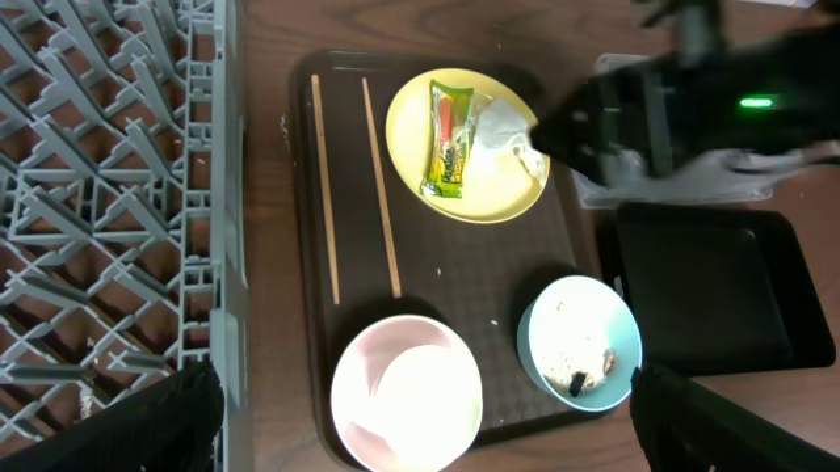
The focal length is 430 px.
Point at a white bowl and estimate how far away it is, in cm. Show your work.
Position in the image: (381, 349)
Edge pixels: (331, 393), (481, 393)
Size in the image = 481 - 331 = 150 px
Physical size ≈ 11.9 cm
Depth = focal length · physical size / size in the image = 430 · 11.9 / 150 = 34.1 cm
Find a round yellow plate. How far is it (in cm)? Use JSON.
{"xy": [503, 190], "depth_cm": 46.0}
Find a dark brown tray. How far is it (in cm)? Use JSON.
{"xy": [477, 268], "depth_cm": 42.6}
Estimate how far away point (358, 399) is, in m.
0.345
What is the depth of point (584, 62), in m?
0.570
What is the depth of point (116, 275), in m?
0.330
